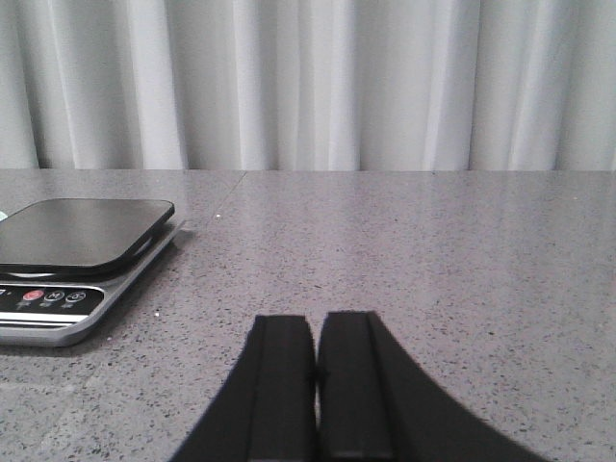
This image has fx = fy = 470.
### Looking at this photo, what's the depth of pixel x=320, y=80? A rough figure will do.
I'd say 70 cm.

### depth of pixel x=208, y=338
A rough figure will do.
Somewhere near 32 cm.

### I want to know how far pixel x=47, y=393 is from the camera. A rough figure will do.
Somewhere near 27 cm.

### Estimate how far from the lens pixel x=368, y=55 is. A rough figure will do.
Pixel x=368, y=55 sits about 69 cm away.

### Quick one: depth of pixel x=290, y=51? A rough figure will do.
Estimated at 70 cm.

### Can you see whether pixel x=18, y=300 or pixel x=487, y=449 is farther from the camera?
That's pixel x=18, y=300.

